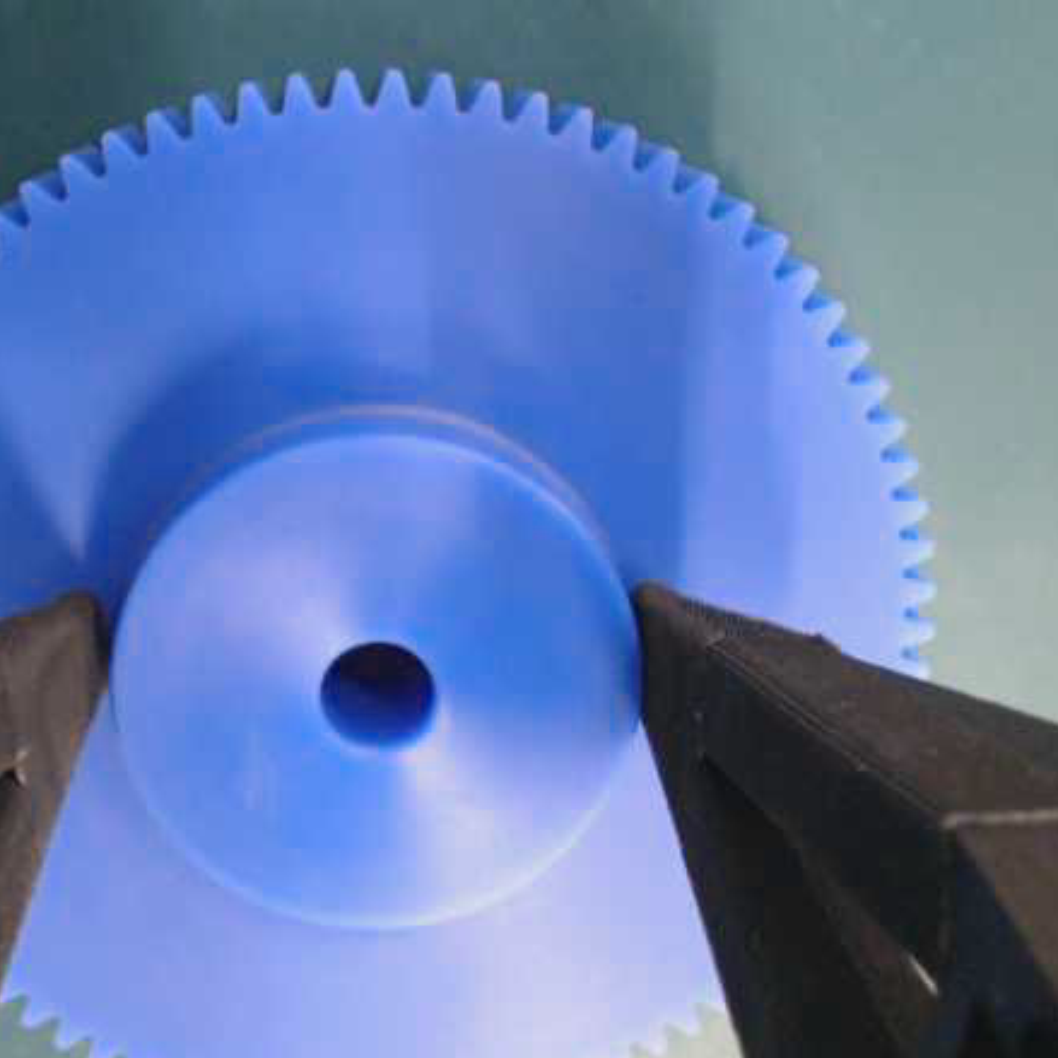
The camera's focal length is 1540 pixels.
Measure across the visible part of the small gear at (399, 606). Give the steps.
Actual size ≈ 12.4 cm
Edge pixels: (121, 128), (649, 1036)
Size in the image = √((649 - 121)² + (1036 - 128)²) = 1050 px
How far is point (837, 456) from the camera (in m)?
0.173
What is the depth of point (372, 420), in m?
0.165
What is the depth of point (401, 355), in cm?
16.7
